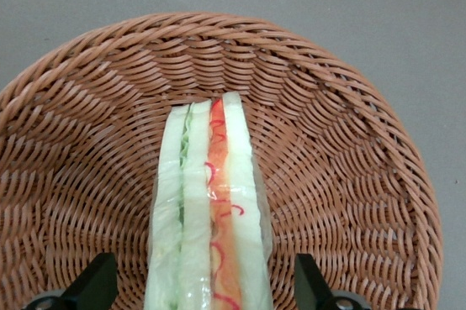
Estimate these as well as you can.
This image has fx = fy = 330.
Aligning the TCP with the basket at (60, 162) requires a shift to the left.
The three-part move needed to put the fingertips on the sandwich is 3 millimeters right, 24 millimeters up and 21 millimeters back.
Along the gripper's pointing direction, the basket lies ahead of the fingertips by 65 millimeters.
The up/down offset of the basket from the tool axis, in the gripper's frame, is 39 millimeters up.
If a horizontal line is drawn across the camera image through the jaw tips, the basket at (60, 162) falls above it.
